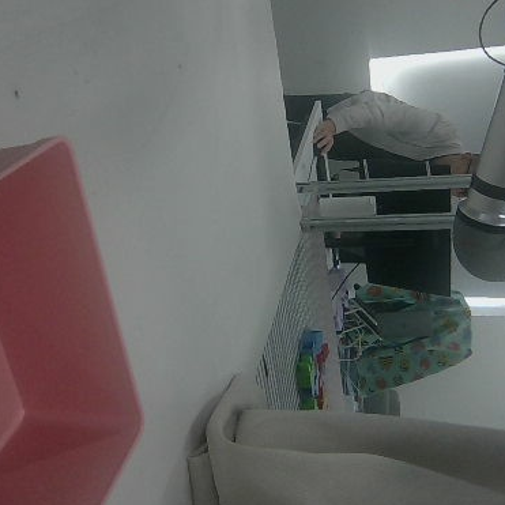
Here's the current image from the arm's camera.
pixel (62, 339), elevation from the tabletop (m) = 0.057
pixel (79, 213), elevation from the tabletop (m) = 0.099
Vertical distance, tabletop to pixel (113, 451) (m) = 0.090
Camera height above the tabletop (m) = 0.319
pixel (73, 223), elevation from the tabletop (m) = 0.092
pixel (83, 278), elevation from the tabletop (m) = 0.088
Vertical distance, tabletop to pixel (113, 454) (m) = 0.091
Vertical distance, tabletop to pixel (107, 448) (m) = 0.084
